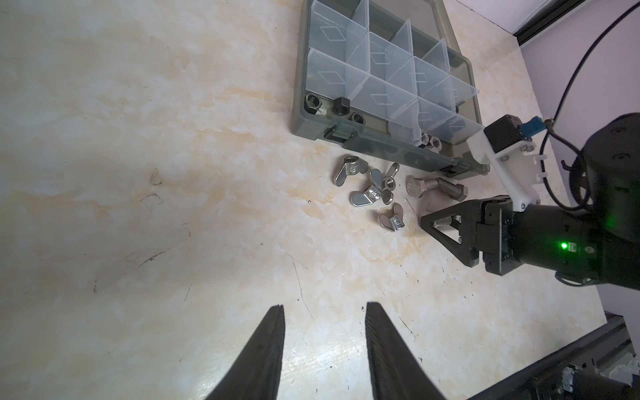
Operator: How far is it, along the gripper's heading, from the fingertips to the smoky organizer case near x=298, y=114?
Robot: 0.165 metres.
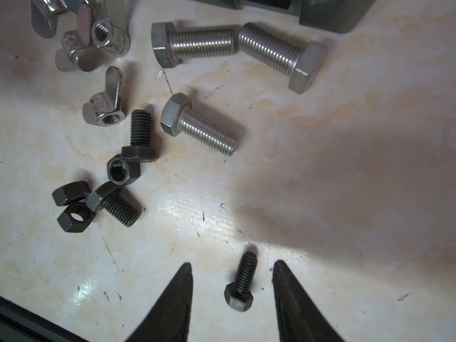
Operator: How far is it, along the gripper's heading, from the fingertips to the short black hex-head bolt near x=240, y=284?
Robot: 0.022 metres.
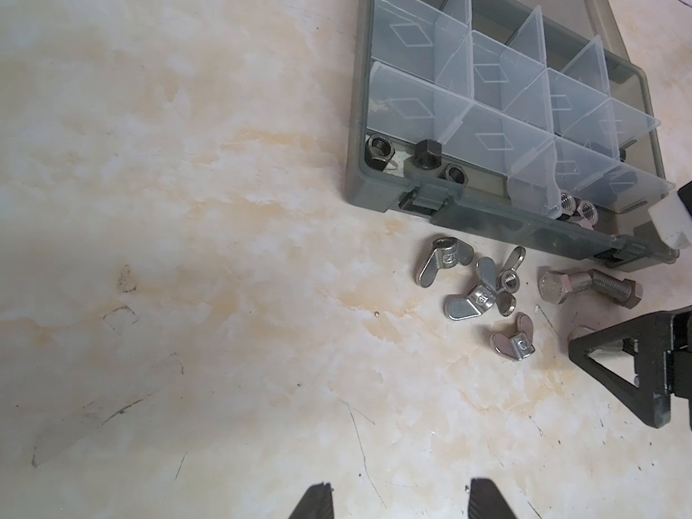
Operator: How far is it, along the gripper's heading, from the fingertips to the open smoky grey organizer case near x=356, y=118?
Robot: 0.193 metres.
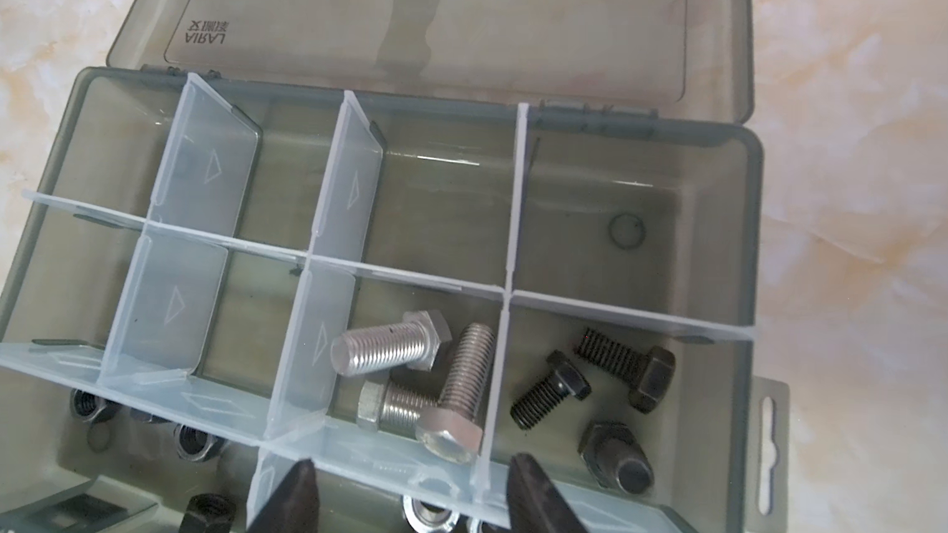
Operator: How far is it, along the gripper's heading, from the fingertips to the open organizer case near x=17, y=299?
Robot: 0.098 metres.
